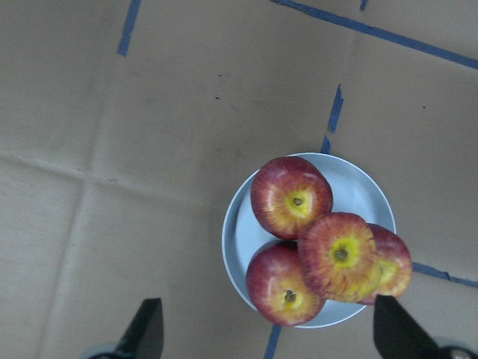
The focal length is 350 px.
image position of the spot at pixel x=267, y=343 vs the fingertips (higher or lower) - Lower.
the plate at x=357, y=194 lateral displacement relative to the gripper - Right: 113 millimeters.
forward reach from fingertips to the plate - 216 millimeters.
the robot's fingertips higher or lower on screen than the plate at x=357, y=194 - Lower.
